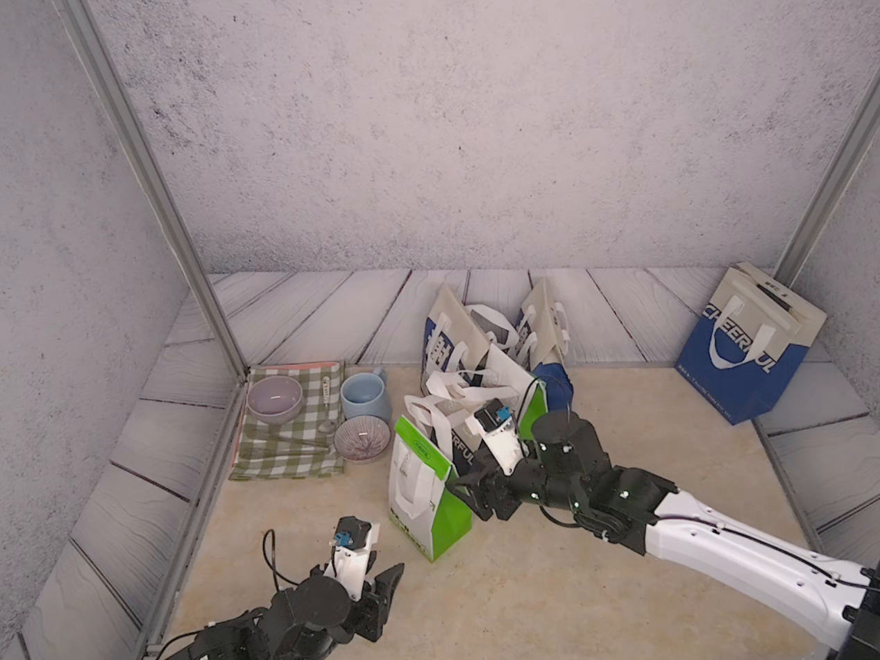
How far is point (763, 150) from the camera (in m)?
0.899
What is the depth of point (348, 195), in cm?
95.9
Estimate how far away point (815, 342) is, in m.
0.986
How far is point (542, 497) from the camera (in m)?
0.639
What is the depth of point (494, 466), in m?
0.662
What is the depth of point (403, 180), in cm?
94.0
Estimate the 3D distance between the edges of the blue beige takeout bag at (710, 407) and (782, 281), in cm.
29.0
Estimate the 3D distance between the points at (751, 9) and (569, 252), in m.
0.447
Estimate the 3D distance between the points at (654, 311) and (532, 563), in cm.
62.1
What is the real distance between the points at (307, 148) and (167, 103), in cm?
21.9
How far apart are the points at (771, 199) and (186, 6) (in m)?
1.004
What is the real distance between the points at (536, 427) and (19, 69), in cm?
78.2
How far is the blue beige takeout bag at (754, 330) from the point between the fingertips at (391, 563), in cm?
79.6
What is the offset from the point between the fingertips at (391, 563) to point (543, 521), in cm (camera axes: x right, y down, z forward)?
20.3, -6.1, -1.7
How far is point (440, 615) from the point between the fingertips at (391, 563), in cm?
21.8
